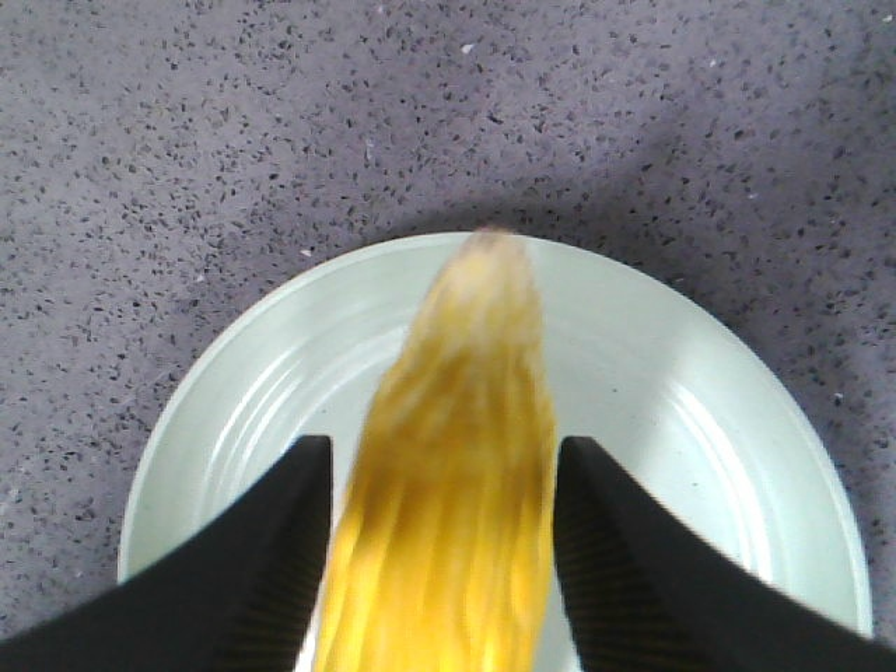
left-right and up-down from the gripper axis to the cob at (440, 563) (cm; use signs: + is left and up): (+0.1, -1.0)
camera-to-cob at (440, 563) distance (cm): 11.7
